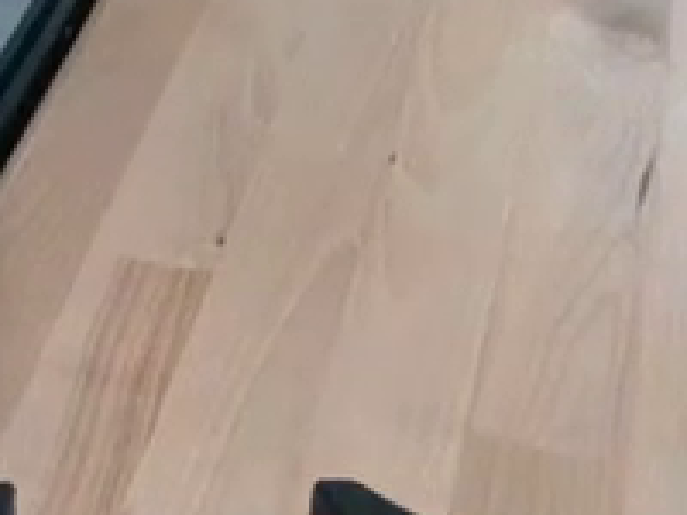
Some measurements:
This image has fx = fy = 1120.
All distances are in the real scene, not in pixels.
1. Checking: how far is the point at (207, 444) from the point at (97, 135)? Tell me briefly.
Close to 15.6cm.
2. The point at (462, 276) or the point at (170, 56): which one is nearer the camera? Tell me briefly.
Looks like the point at (462, 276).
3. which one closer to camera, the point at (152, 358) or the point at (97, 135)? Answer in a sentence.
The point at (152, 358) sits closer.
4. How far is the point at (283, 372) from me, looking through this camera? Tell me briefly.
Estimated at 37.7cm.
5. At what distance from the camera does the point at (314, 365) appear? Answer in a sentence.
Its depth is about 38.0cm.
